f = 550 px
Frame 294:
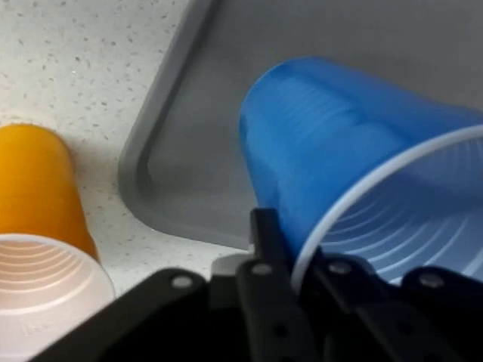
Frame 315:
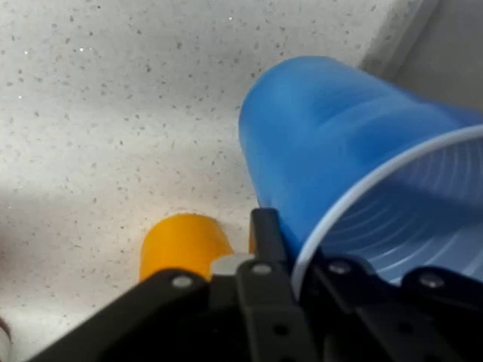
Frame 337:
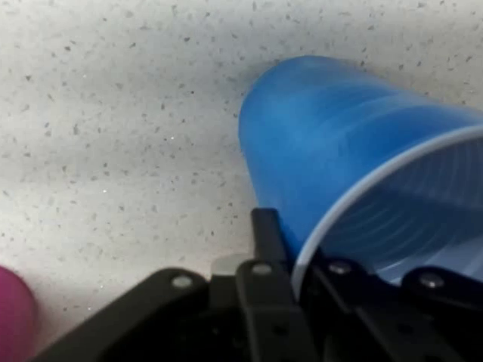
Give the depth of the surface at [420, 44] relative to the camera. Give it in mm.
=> 264 millimetres
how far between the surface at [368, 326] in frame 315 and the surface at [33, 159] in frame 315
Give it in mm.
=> 251 millimetres
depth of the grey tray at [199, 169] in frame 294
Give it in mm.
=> 369 millimetres
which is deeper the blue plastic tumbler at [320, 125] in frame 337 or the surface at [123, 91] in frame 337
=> The surface at [123, 91] in frame 337
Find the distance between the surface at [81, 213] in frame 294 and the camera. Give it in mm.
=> 273 millimetres
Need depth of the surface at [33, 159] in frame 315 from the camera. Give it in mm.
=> 304 millimetres
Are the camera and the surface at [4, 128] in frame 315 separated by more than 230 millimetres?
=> Yep
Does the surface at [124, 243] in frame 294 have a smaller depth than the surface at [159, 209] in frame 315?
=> Nope
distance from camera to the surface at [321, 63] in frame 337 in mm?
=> 235 millimetres
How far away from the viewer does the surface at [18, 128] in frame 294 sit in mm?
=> 310 millimetres
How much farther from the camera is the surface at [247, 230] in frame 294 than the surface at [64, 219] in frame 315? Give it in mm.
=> 83 millimetres
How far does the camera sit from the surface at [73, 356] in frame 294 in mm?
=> 94 millimetres
